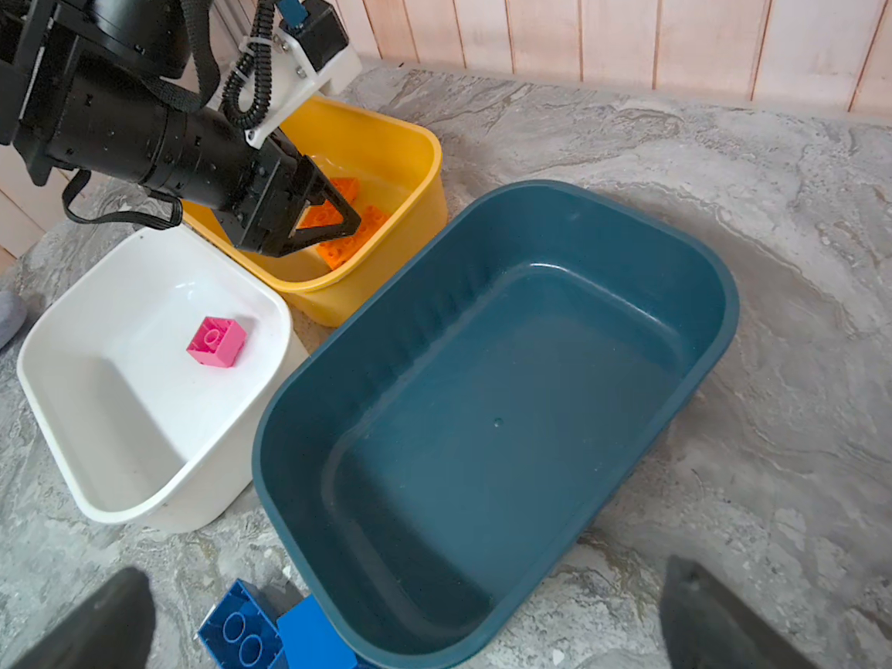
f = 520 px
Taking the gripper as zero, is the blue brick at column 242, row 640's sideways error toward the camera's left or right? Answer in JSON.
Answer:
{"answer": "left"}
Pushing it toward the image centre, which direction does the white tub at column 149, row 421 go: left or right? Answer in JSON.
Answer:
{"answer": "right"}
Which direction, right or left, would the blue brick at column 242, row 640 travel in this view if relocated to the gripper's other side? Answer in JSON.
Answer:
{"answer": "right"}
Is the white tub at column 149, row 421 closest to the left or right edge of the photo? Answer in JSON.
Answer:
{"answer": "left"}
